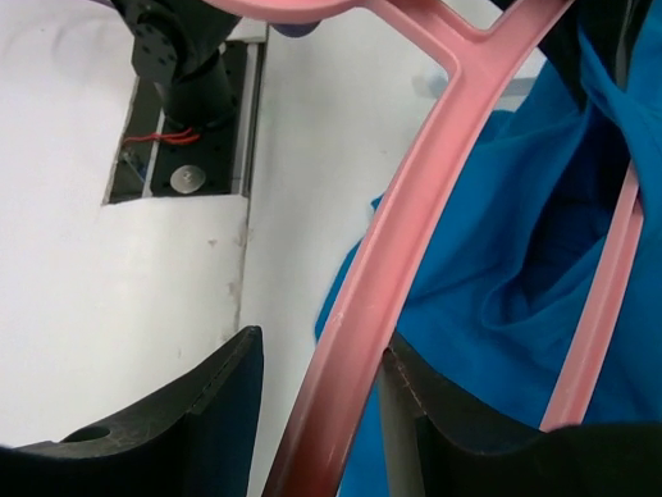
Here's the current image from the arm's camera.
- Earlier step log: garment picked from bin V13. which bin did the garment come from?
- Bin V13
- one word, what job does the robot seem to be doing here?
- Hanging
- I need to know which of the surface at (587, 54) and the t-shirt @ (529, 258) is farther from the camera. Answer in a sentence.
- Of the surface at (587, 54) and the t-shirt @ (529, 258), the one farther from the camera is the t-shirt @ (529, 258).
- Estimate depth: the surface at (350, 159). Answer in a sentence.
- Seen from the camera, the surface at (350, 159) lies at a depth of 0.453m.
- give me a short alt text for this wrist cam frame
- Gripper holding pink hanger near blue cloth
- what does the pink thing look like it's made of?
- It looks like smooth, glossy plastic.
